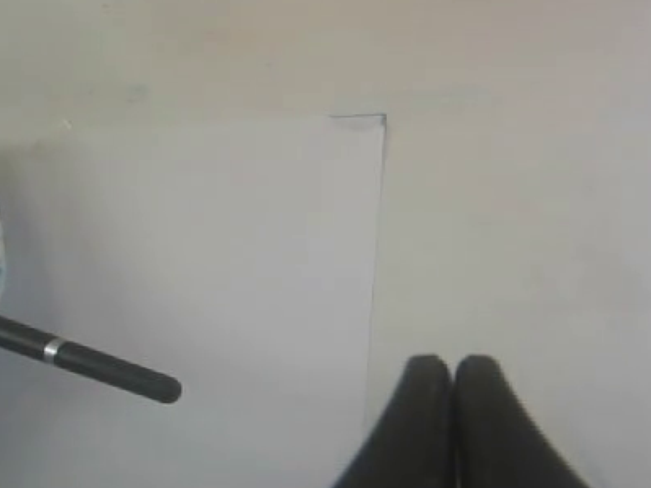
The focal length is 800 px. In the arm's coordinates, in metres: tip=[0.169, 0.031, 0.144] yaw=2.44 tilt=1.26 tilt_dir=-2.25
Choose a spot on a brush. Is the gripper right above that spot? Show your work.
Brush: at (66, 354)
Where the gripper would land: below the picture
Gap right in the picture ≈ -0.130 m
Gap up in the picture ≈ 0.111 m
Picture right, in the arm's axes = (cos(yaw), sin(yaw)) = (cos(2.44), sin(2.44)) = (-0.764, 0.645)
Picture up, in the arm's axes = (-sin(yaw), cos(yaw)) = (-0.645, -0.764)
Move = gap right × picture right + gap up × picture up = -0.130 × (-0.764, 0.645) + 0.111 × (-0.645, -0.764) = (0.028, -0.169) m
Target = tip + move = (0.169, 0.031) + (0.028, -0.169) = (0.197, -0.138) m
Length of the move = √(0.028² + (-0.169)²) = 0.171 m
Lined up (within 0.02 m)? 0.171 ≥ 0.02, so no
